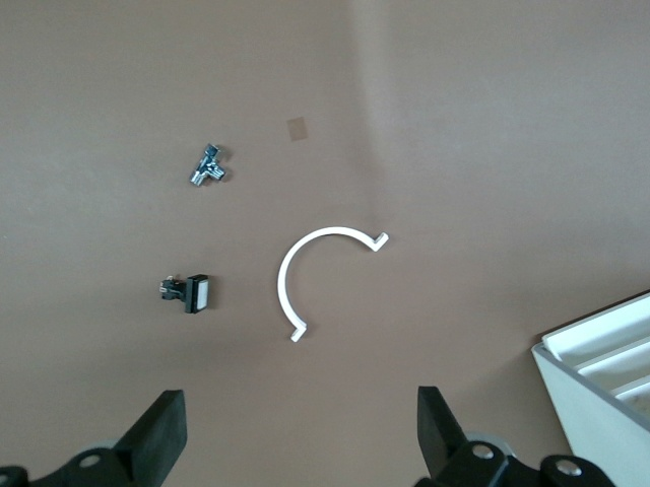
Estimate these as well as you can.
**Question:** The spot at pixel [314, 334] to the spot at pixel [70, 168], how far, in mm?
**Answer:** About 416 millimetres.

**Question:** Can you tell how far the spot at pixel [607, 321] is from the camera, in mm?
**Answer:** About 557 millimetres.

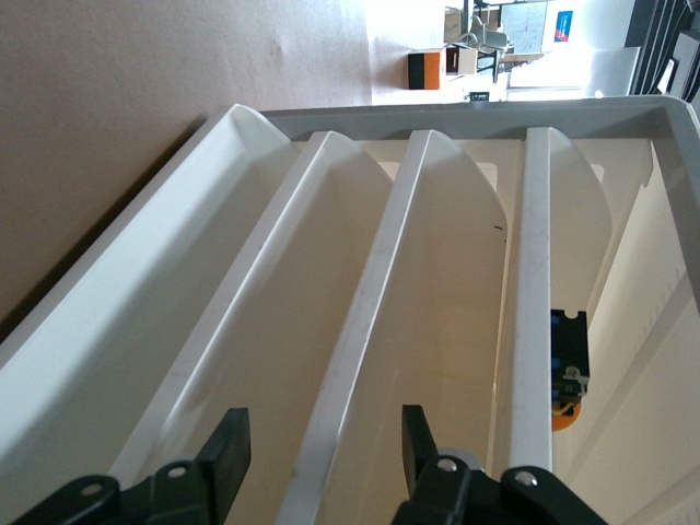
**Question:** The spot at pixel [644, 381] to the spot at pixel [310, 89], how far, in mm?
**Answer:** About 387 millimetres.

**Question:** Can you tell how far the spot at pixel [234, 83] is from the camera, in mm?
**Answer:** About 321 millimetres.

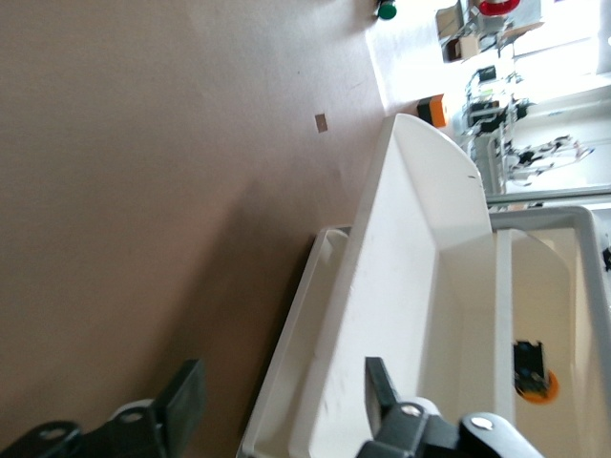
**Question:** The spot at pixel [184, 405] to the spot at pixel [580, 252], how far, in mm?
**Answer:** About 353 millimetres.

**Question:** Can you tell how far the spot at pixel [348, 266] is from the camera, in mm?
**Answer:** About 243 millimetres.

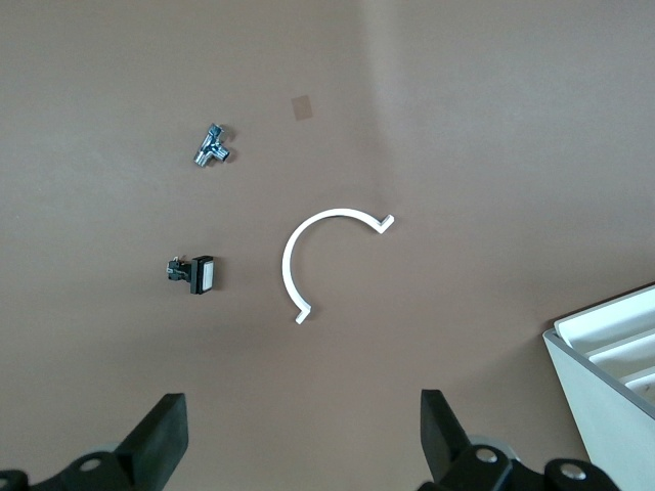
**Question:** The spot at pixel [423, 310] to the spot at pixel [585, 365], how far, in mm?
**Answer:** About 205 millimetres.

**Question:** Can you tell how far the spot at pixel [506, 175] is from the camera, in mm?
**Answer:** About 536 millimetres.

